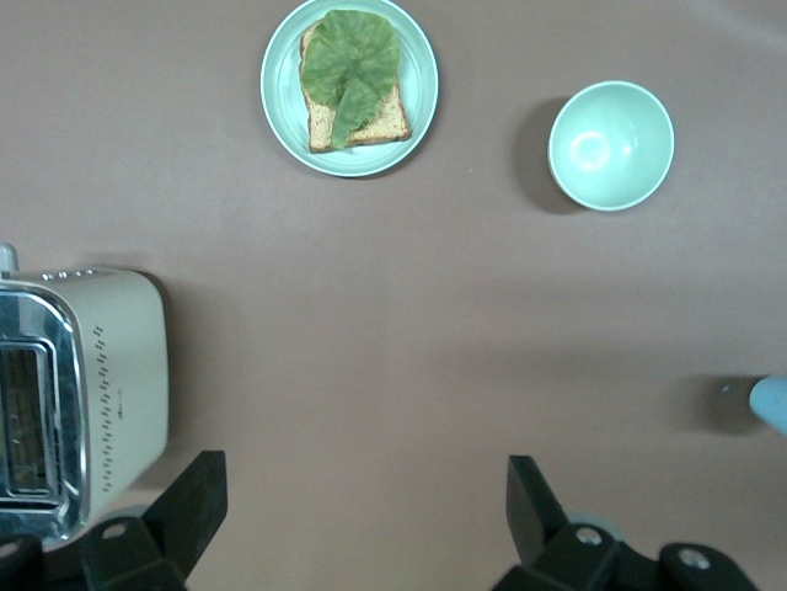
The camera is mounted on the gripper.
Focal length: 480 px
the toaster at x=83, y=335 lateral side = left
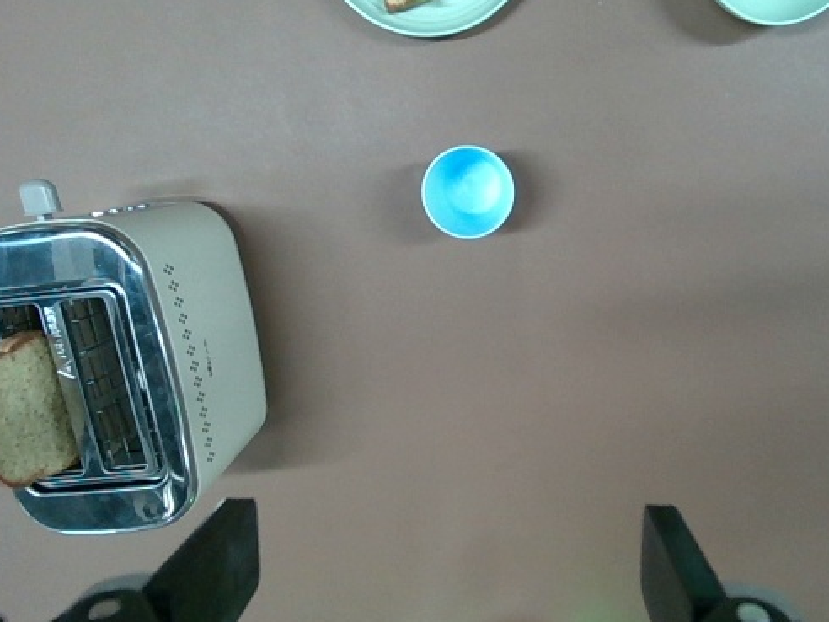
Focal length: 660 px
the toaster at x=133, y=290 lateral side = left
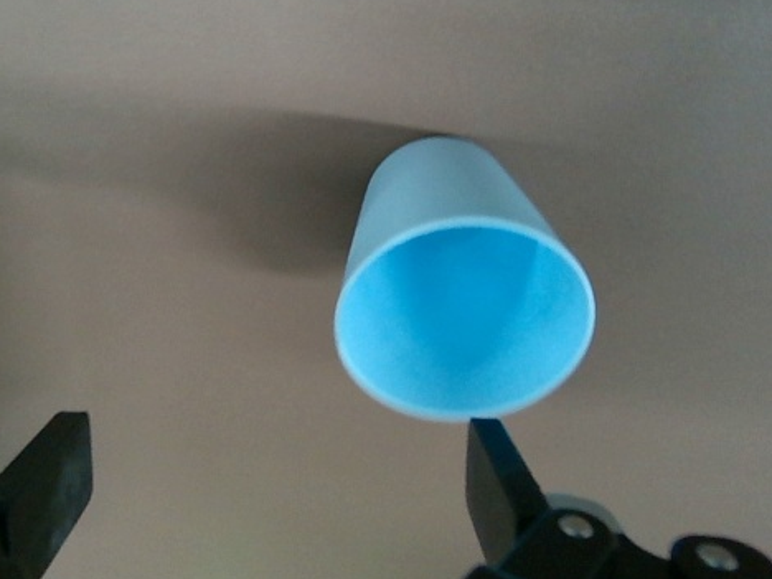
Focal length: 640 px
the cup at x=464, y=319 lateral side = right
